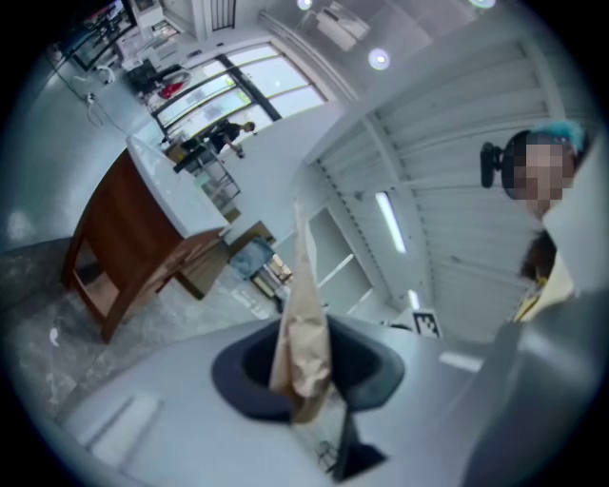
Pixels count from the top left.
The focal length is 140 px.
Query: Which sits in front relative to the camera, the surface at (x=425, y=277) or the surface at (x=324, y=262)?
(1) the surface at (x=324, y=262) (2) the surface at (x=425, y=277)
Result: 2
Query: is the surface at (x=417, y=130) behind the surface at (x=352, y=182) depth-wise
(1) Yes (2) No
Result: 2
Query: How far is the surface at (x=425, y=277) to the surface at (x=352, y=182)?
(1) 8.0 feet (2) 13.5 feet (3) 22.7 feet (4) 38.2 feet
Result: 1
Query: How far is the surface at (x=354, y=275) from where the picture was taken?
(1) 22.2 feet (2) 14.1 feet
Result: 2
Query: Camera distance of the surface at (x=258, y=167)?
(1) 4.6 feet (2) 9.1 feet
Result: 2
Query: Can you tell how far the surface at (x=360, y=275) is from the camera?
(1) 14.4 feet (2) 23.7 feet
Result: 1
Query: dist the surface at (x=360, y=275) to the surface at (x=324, y=262)?
(1) 9.9 feet (2) 4.7 feet (3) 20.9 feet (4) 2.2 feet
Result: 2
